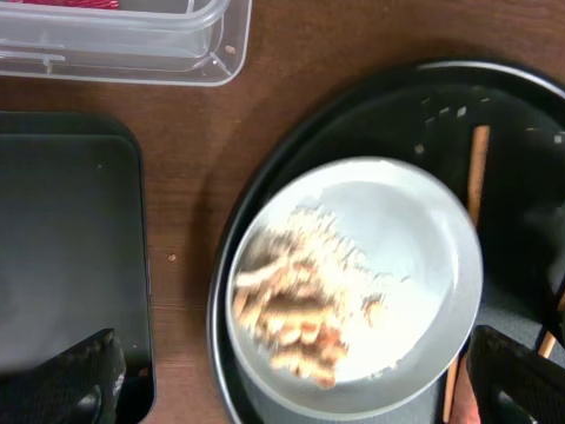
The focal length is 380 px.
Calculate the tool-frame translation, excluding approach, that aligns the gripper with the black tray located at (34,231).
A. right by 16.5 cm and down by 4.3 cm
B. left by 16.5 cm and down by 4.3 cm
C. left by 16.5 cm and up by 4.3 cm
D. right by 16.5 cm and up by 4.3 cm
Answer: B. left by 16.5 cm and down by 4.3 cm
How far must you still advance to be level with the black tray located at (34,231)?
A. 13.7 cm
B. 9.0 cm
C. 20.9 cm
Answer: A. 13.7 cm
